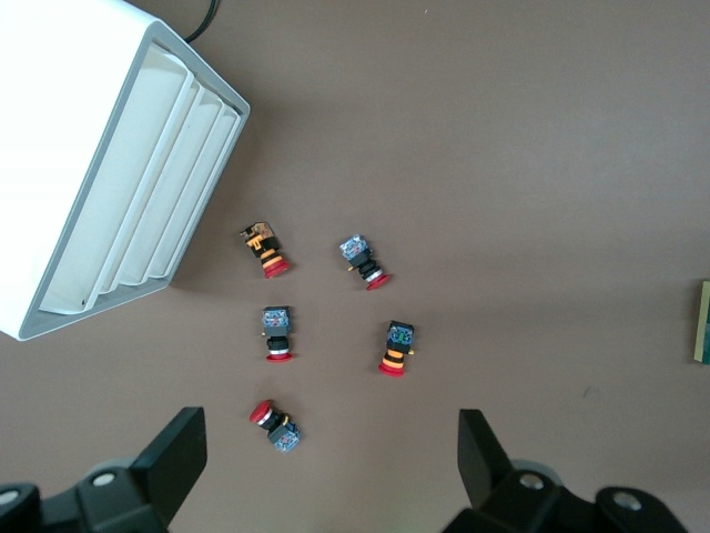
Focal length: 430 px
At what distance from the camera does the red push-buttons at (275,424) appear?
It's 63.6 cm away.
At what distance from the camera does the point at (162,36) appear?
It's 33.6 cm away.
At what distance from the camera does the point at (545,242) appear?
It's 62.0 cm away.
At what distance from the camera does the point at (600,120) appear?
It's 59.7 cm away.
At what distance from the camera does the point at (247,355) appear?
It's 64.2 cm away.
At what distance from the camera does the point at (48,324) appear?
It's 37.4 cm away.
